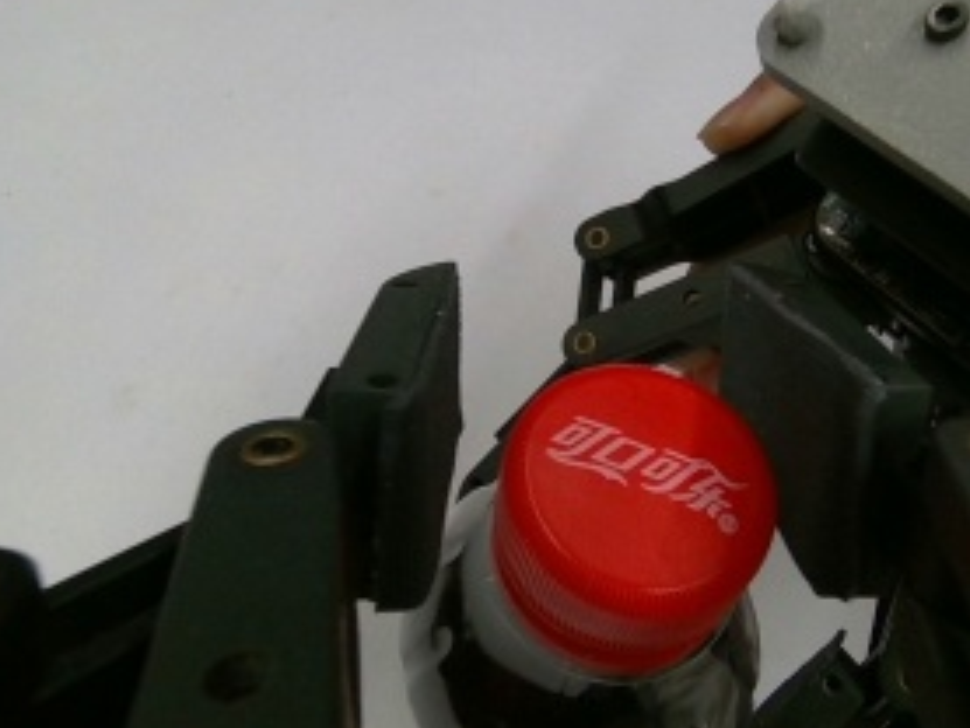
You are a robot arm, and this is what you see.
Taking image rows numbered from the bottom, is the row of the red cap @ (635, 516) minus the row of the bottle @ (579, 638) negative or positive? positive
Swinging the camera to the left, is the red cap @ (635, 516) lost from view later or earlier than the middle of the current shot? earlier
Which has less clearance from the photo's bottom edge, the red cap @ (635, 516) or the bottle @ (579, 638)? the bottle
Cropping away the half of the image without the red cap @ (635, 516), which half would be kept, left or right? right
